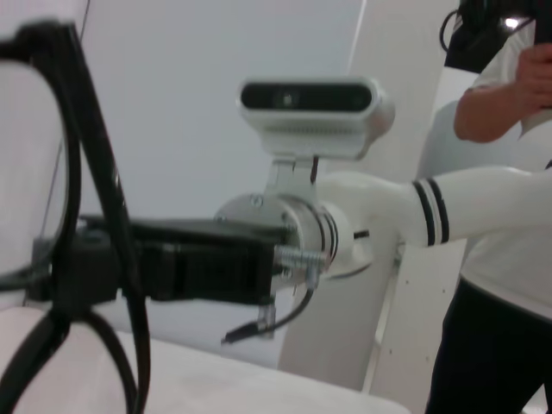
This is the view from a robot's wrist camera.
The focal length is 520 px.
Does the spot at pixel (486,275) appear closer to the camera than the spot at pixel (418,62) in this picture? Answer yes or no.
yes
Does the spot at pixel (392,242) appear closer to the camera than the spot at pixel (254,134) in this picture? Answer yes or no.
no
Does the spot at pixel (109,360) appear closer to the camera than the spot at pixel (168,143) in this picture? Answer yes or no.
yes
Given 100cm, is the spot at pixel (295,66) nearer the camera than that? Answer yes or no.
yes
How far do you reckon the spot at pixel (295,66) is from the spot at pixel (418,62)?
127.0cm
